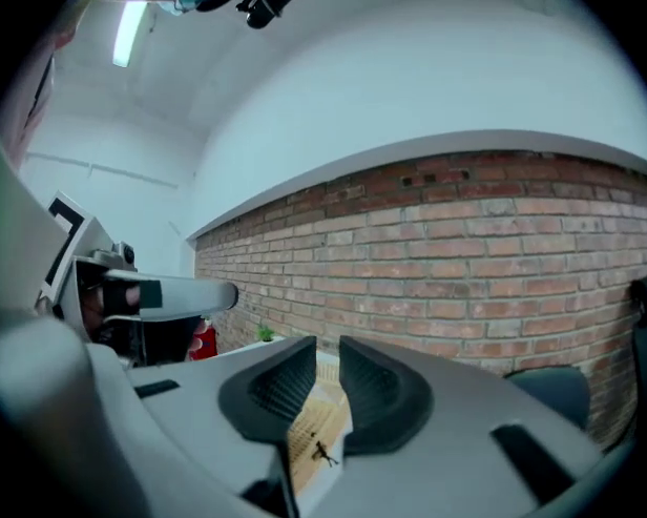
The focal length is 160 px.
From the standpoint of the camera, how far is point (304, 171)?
0.52 m

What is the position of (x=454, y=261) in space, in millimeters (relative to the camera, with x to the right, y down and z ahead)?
(365, 7, 366)

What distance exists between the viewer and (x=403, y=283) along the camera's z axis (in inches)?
17.41

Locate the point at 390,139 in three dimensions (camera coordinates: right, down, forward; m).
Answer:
(0.182, -0.330, 0.353)

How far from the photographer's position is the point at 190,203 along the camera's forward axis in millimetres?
1602

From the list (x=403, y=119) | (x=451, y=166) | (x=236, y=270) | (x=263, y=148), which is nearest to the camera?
(x=403, y=119)

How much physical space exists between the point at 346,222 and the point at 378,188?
0.17 metres

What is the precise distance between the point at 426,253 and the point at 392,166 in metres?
0.32

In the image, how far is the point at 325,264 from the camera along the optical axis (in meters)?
0.60

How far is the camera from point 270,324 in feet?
2.48

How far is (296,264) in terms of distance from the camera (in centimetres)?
68.4

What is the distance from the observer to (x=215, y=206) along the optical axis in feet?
3.24

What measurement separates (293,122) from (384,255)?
71.3 centimetres

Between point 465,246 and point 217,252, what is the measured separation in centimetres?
154.6

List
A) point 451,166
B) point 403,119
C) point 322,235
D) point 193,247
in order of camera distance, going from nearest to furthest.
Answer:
point 403,119 → point 451,166 → point 322,235 → point 193,247

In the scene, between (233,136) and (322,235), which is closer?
(322,235)

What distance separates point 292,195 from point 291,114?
425 mm

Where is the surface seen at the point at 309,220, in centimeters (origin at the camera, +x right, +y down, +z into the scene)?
(-6.1, -16.7, 66.6)

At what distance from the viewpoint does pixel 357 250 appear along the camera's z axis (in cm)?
53.4

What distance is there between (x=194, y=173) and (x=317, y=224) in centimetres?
229.1

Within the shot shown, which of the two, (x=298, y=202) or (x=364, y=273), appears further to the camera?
(x=298, y=202)

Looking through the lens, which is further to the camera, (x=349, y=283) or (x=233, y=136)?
(x=233, y=136)

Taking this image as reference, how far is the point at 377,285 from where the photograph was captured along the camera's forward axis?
486 mm
